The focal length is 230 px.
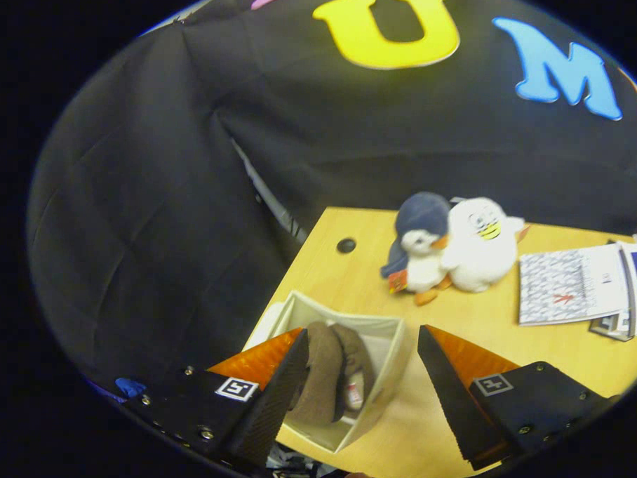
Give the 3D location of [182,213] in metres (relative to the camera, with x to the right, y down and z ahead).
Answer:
(-0.485, -0.103, 0.708)

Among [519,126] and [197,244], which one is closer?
[519,126]

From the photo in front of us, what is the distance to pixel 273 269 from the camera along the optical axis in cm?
105.8

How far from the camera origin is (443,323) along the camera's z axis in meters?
0.37

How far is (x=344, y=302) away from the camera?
0.51 meters

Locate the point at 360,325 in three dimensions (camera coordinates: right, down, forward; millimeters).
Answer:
(59, 149, 320)

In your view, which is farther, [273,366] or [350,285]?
[350,285]

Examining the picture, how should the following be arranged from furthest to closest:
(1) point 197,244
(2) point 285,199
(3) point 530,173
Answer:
(2) point 285,199
(1) point 197,244
(3) point 530,173

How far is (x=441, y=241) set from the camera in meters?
0.31

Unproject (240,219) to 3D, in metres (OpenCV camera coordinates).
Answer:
(-0.317, -0.089, 0.888)

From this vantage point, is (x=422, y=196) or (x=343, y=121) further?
(x=343, y=121)

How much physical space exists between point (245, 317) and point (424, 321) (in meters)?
0.82

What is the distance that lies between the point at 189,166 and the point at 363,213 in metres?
0.64

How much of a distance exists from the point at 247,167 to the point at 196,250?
0.42 metres

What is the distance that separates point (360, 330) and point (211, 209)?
2.314 ft

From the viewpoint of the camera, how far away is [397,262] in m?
0.38

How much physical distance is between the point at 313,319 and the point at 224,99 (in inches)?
32.58

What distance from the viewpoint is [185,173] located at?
0.68 m

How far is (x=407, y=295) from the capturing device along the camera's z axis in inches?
17.70

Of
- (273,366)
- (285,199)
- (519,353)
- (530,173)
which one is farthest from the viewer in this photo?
(285,199)

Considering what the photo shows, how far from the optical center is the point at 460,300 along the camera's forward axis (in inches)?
15.06

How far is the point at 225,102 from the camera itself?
62.8 centimetres

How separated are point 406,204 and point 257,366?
0.32 metres
